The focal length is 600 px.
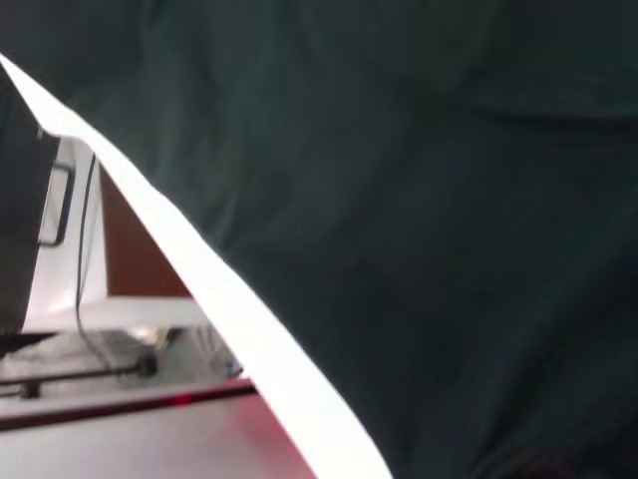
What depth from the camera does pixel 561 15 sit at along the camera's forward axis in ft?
0.745

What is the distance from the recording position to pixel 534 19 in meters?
0.232

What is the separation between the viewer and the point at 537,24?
0.760 feet
